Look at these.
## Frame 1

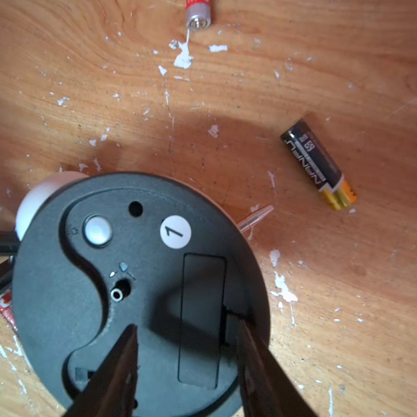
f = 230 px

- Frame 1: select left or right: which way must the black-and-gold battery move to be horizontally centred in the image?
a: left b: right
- a
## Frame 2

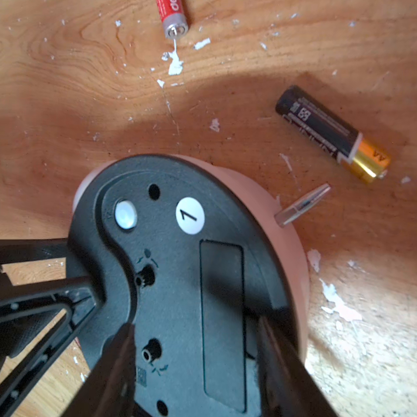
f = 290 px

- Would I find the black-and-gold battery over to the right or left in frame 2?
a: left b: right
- b
